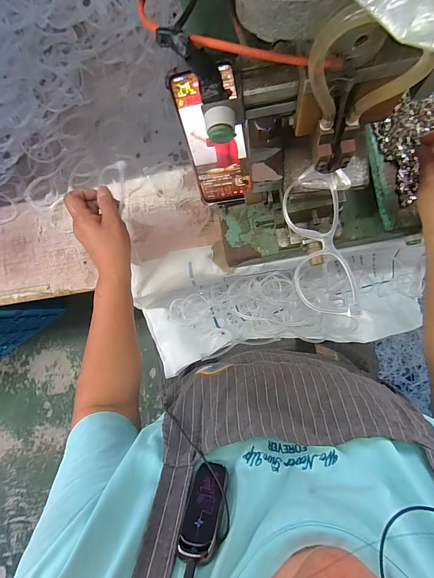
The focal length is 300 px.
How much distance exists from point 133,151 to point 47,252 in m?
0.236

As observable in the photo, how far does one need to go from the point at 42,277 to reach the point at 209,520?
0.494 metres

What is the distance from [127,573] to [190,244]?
0.393m

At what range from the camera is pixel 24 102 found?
17.59 inches

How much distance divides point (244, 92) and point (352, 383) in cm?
26.8

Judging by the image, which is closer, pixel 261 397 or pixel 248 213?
pixel 261 397

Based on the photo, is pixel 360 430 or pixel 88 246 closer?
pixel 360 430

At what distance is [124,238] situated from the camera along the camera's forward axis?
0.394 metres

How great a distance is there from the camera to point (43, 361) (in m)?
1.357

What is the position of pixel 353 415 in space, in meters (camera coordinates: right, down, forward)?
(0.117, 0.109, 0.262)

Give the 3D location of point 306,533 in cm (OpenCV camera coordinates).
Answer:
(5.7, 15.5, 19.3)

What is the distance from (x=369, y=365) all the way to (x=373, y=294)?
20.1cm

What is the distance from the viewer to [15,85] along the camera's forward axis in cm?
43.2

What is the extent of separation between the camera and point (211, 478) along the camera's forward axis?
232mm

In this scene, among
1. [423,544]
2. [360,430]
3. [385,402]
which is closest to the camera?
[423,544]

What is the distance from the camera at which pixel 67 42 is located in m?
0.462

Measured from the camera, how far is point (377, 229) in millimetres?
406

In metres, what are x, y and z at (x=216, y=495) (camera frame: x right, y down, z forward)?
(0.000, 0.149, 0.219)

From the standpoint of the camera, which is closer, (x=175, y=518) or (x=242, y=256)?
(x=175, y=518)

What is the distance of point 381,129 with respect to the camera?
1.271 feet

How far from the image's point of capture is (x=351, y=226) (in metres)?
0.419

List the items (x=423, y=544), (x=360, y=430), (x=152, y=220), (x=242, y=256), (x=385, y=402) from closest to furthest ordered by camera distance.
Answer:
1. (x=423, y=544)
2. (x=360, y=430)
3. (x=385, y=402)
4. (x=242, y=256)
5. (x=152, y=220)

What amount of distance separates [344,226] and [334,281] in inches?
8.48
